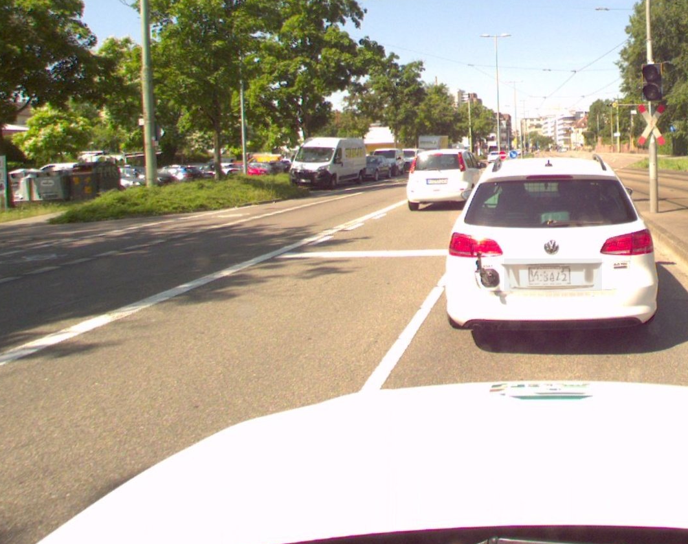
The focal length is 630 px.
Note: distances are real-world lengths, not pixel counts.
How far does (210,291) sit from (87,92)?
2491 centimetres

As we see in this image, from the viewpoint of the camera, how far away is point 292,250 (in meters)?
10.6

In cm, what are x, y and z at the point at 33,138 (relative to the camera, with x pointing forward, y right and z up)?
(5501, -2215, 1048)

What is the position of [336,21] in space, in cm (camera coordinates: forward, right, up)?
(3434, -48, 1344)

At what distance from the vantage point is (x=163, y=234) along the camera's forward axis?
48.5ft

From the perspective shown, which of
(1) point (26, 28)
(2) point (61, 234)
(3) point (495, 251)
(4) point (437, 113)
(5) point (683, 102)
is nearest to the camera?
(3) point (495, 251)

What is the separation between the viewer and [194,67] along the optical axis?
23035 mm

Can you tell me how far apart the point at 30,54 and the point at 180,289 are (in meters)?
22.6

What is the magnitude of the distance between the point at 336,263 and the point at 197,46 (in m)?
18.3

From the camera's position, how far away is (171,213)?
22005 millimetres

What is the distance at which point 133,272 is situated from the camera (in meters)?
9.74

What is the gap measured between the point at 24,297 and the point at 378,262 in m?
3.92

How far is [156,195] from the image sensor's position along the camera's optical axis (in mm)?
22534

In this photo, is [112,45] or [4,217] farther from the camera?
[112,45]

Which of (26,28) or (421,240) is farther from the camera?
(26,28)

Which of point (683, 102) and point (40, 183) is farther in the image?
point (683, 102)

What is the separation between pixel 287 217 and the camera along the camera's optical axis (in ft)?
54.7

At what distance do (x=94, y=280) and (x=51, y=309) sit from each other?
1.69 m

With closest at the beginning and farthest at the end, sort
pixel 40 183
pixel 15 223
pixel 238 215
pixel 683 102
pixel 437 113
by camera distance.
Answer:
pixel 238 215, pixel 15 223, pixel 40 183, pixel 683 102, pixel 437 113

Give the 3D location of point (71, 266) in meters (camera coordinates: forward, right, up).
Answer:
(11.10, -3.79, 0.22)

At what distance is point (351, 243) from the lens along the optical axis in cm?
1092

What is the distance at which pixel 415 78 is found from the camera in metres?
54.4

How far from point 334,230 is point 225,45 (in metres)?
13.8
